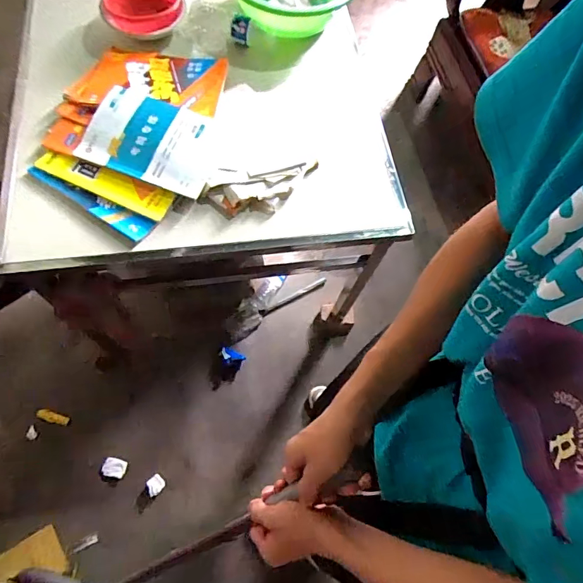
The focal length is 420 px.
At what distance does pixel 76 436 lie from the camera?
1.212m

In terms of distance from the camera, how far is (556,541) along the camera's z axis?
10.43 inches

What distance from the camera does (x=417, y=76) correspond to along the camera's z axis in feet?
5.715

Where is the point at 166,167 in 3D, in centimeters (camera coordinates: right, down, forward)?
(-25.1, -24.9, 84.5)

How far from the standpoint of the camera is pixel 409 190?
1674 millimetres

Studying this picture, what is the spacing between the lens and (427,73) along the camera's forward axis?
5.692 feet

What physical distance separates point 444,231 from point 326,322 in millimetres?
578

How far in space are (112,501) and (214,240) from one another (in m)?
0.811

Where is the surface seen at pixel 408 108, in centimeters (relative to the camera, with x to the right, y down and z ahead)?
(49.5, -77.6, 178.4)

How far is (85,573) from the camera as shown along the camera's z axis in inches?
40.99

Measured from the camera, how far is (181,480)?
1173 mm

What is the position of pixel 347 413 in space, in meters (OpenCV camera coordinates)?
(0.056, 0.122, 0.420)

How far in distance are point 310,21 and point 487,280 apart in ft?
2.931

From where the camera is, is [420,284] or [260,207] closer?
[420,284]

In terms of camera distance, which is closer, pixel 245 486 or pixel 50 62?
pixel 50 62

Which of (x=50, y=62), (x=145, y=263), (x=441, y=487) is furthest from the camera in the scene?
(x=50, y=62)

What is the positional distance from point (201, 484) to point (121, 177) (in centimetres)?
83.1

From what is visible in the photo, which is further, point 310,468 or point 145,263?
point 145,263

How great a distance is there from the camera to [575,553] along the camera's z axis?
10.00 inches

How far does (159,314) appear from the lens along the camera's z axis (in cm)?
124.5

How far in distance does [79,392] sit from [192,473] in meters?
0.418

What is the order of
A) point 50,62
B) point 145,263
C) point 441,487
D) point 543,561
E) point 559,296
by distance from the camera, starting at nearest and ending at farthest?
point 559,296
point 543,561
point 441,487
point 145,263
point 50,62

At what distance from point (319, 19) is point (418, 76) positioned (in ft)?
3.077
